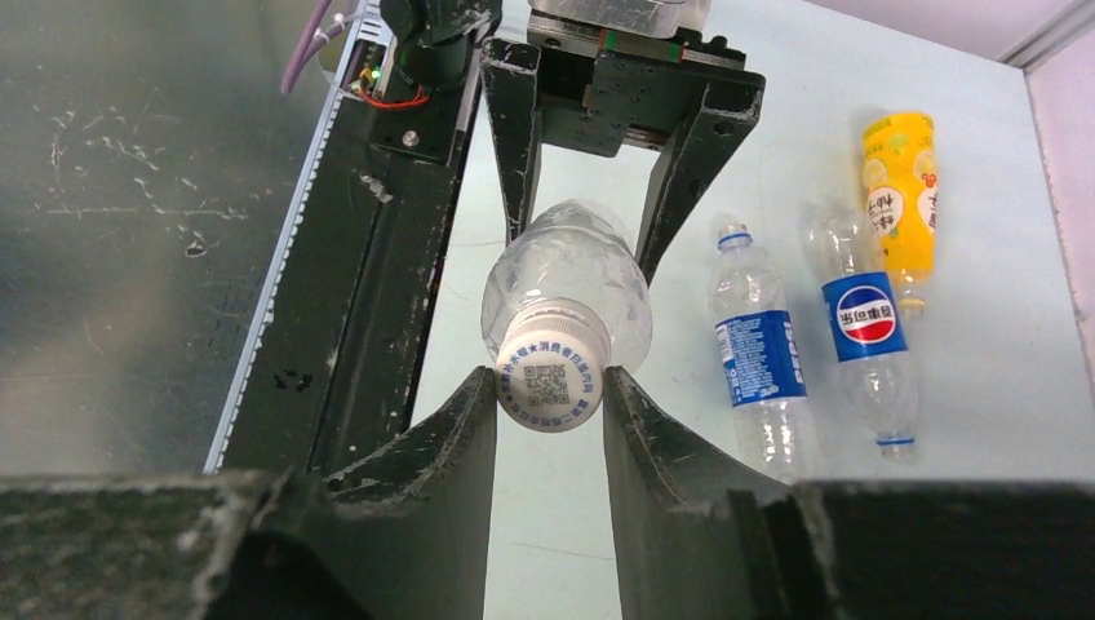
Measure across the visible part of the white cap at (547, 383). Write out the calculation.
Real span ≈ 3.7 cm
Edge pixels: (539, 431), (564, 299)
Apparent span = sqrt((564 - 539)^2 + (431 - 299)^2) = 134 px
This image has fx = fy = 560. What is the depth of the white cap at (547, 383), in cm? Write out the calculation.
Distance = focal length * real span / apparent span = 560 * 3.7 / 134 = 15.5 cm
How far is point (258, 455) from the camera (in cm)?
40.1
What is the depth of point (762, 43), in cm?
65.5
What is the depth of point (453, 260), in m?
0.487
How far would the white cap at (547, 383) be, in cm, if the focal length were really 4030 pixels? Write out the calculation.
Distance = focal length * real span / apparent span = 4030 * 3.7 / 134 = 111.3 cm
